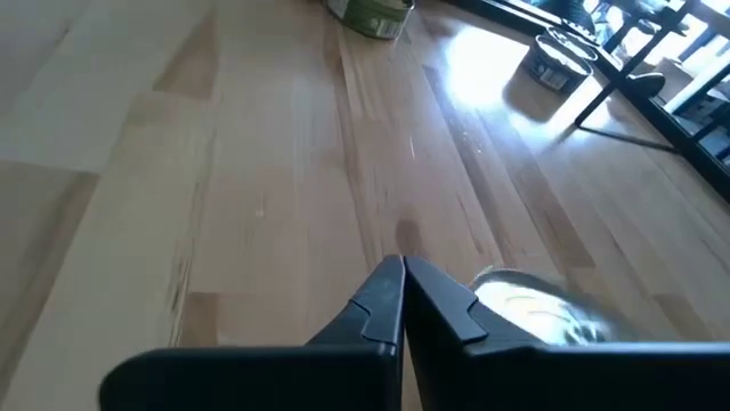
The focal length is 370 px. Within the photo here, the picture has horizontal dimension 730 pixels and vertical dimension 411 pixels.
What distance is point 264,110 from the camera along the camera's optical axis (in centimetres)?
23.7

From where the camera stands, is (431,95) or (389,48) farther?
(389,48)

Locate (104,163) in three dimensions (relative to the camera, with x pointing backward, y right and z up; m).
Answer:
(-0.169, -0.124, 0.020)

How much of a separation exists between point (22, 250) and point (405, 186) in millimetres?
187

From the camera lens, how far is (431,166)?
0.267 metres

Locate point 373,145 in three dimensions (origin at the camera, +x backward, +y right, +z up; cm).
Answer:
(-25.7, 0.1, 4.2)

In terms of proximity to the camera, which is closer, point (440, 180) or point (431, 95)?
point (440, 180)

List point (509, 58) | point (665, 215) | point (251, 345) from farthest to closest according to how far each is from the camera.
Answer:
point (509, 58), point (665, 215), point (251, 345)

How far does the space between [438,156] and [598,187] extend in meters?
0.179

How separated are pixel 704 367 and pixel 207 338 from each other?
14.5 centimetres

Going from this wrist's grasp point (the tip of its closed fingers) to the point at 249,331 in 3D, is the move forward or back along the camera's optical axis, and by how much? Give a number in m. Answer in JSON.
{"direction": "forward", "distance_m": 0.038}

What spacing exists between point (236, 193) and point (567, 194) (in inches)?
10.63

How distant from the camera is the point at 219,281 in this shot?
15.6 cm

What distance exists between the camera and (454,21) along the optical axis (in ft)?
1.666

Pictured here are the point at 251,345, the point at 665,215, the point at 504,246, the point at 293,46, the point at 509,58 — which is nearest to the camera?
the point at 251,345

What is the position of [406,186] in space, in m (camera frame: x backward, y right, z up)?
(-0.242, 0.022, 0.013)

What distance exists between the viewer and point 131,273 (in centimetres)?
14.4

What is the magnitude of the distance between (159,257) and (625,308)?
28.0 centimetres

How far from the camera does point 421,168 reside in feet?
0.856

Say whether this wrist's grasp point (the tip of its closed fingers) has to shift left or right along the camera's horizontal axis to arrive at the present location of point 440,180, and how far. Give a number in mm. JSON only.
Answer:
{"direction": "right", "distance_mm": 37}

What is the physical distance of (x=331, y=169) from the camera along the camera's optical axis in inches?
8.86

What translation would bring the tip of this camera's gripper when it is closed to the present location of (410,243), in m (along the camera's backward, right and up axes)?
(-0.102, 0.011, -0.003)

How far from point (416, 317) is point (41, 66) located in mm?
232

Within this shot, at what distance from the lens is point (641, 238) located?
0.317 meters

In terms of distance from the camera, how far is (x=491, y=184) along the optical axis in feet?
0.924

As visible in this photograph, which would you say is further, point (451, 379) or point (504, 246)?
point (504, 246)

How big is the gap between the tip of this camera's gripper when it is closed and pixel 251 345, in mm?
77
